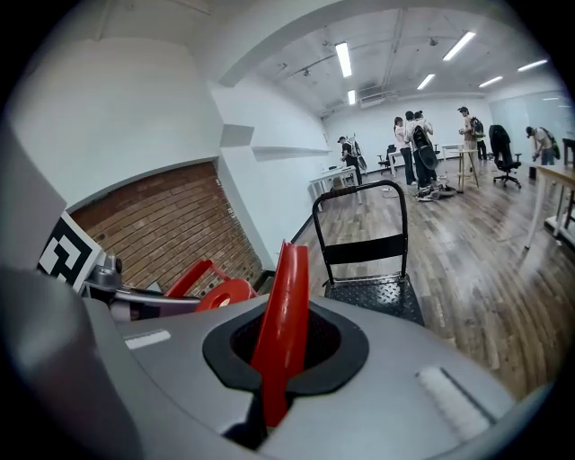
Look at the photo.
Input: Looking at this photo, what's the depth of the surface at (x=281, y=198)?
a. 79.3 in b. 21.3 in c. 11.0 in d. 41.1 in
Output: a
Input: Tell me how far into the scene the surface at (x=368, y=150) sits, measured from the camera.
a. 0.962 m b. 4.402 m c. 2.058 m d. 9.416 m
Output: b
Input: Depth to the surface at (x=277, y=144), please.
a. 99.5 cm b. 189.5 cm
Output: b
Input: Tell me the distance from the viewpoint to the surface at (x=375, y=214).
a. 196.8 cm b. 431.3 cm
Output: a
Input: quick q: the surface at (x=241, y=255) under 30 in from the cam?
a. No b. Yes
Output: a
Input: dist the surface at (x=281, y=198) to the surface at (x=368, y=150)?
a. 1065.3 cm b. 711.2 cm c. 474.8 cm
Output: c
